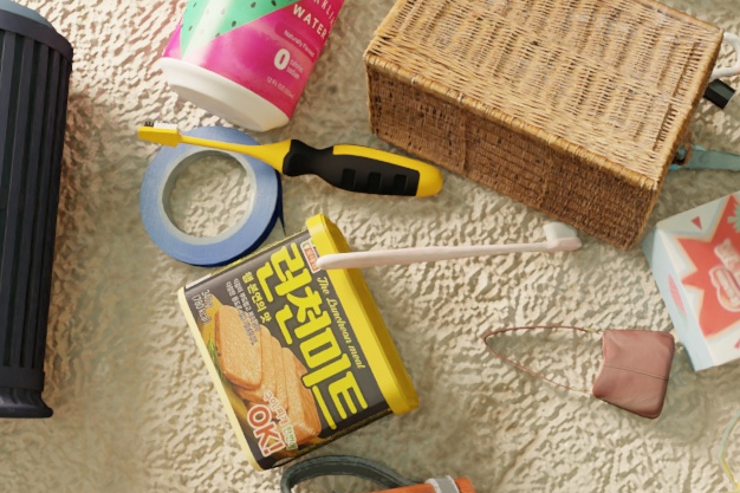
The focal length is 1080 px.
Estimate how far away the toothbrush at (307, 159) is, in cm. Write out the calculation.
Edge pixels: (144, 140), (443, 178)
Physical size across the line of sight ≈ 19.5 cm
Apparent size = √((443 - 144)² + (178 - 140)²) = 301 px
Depth = focal length × physical size / apparent size = 1080 × 19.5 / 301 = 70.0 cm
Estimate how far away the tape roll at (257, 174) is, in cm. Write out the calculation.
Edge pixels: (139, 196), (282, 196)
Physical size across the line of sight ≈ 9.5 cm
Apparent size = 282 - 139 = 143 px
Depth = focal length × physical size / apparent size = 1080 × 9.5 / 143 = 71.7 cm
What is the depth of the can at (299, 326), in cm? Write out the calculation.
Edge pixels: (255, 253), (341, 437)
Physical size across the line of sight ≈ 12.7 cm
Apparent size = √((341 - 255)² + (437 - 253)²) = 203 px
Depth = focal length × physical size / apparent size = 1080 × 12.7 / 203 = 67.6 cm
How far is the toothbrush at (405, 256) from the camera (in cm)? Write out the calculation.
Edge pixels: (310, 259), (579, 238)
Physical size across the line of sight ≈ 16.6 cm
Apparent size = √((579 - 310)² + (259 - 238)²) = 270 px
Depth = focal length × physical size / apparent size = 1080 × 16.6 / 270 = 66.4 cm
